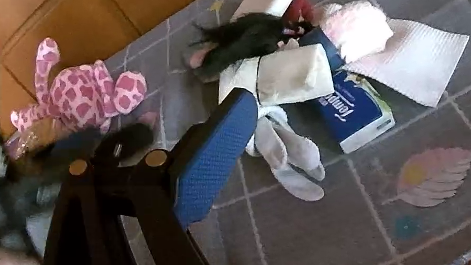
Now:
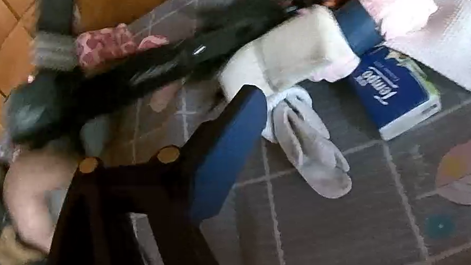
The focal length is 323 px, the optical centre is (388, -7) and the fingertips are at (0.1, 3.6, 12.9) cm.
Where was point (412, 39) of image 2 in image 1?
[368, 61]
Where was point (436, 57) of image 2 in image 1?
[391, 77]
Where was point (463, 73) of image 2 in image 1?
[417, 90]
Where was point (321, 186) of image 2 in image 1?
[299, 192]
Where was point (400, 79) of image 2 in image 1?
[356, 99]
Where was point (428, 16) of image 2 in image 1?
[386, 39]
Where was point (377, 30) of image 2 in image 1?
[338, 54]
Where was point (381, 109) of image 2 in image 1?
[341, 125]
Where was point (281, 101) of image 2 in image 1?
[263, 116]
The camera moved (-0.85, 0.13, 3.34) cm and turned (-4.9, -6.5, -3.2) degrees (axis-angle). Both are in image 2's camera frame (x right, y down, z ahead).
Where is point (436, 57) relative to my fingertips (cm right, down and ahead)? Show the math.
Same point in image 1: (391, 77)
Lens distortion: too large to triangulate
Estimated depth ≈ 25.1 cm
Right of the camera = (x - centre x) × depth / focal length = (436 - 388) × 25.1 / 323 = 3.7 cm
Down from the camera = (y - centre y) × depth / focal length = (57 - (-7)) × 25.1 / 323 = 5.0 cm
Offset = (right, down, depth) - fingertips = (3.7, 5.0, 25.1) - (0.1, 3.6, 12.9) = (3.6, 1.4, 12.2) cm
Is that point where the fingertips would close? no
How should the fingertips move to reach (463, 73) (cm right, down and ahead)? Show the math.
Same point in image 1: (417, 90)
Lens distortion: too large to triangulate
Estimated depth ≈ 24.3 cm
Right of the camera ≈ 5.9 cm
Down from the camera ≈ 6.3 cm
Offset = (right, down, depth) - fingertips = (5.9, 6.3, 24.3) - (0.1, 3.6, 12.9) = (5.8, 2.7, 11.4) cm
Is that point where the fingertips would close? no
